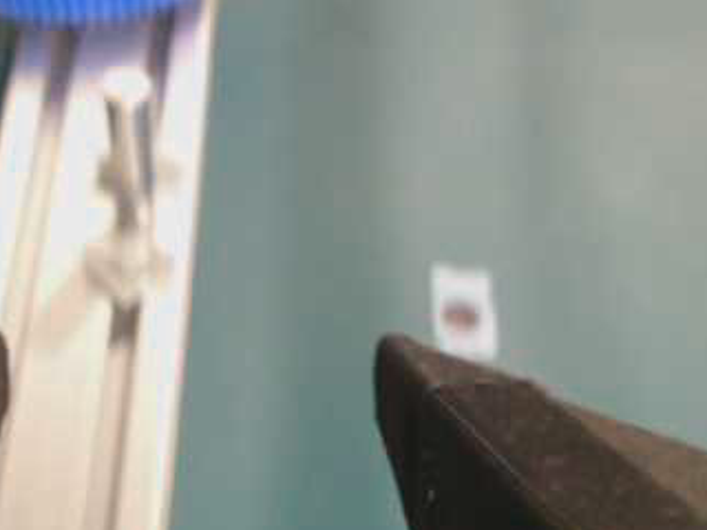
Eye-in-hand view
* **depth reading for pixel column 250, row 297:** 42 cm
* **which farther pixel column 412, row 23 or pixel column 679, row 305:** pixel column 412, row 23
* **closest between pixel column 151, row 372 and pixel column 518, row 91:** pixel column 151, row 372
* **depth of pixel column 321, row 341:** 41 cm
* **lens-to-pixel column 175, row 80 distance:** 46 cm
